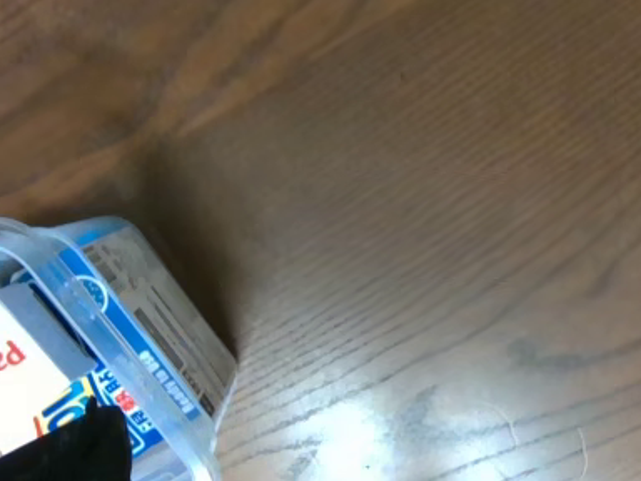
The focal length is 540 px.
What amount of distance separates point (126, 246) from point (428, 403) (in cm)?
17.8

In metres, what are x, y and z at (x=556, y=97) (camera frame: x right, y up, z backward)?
(0.118, 0.072, -0.259)

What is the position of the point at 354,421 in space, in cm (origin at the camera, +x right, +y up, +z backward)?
(2.0, -10.3, -30.4)

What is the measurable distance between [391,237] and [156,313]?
0.118 meters

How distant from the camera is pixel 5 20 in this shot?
276mm

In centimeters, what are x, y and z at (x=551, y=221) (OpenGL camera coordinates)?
(12.2, 1.0, -27.2)

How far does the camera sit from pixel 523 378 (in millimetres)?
291

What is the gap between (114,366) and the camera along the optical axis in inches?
8.01

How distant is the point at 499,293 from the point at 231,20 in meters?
0.192

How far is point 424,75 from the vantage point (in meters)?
0.263

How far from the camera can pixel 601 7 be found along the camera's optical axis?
24.9 cm

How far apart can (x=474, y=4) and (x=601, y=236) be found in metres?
0.135

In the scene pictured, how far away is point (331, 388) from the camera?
0.989ft

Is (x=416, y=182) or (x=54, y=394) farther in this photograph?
(x=416, y=182)

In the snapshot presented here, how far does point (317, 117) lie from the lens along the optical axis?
0.893 ft

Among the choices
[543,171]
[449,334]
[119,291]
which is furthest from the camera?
[449,334]

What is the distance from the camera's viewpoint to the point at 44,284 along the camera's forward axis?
19.4cm

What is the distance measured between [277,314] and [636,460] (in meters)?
0.229

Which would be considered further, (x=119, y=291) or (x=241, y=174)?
(x=241, y=174)

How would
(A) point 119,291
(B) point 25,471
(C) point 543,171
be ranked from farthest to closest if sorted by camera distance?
(C) point 543,171, (A) point 119,291, (B) point 25,471

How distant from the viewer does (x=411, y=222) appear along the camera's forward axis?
27.9 cm

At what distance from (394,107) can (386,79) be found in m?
0.014

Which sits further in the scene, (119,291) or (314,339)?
(314,339)
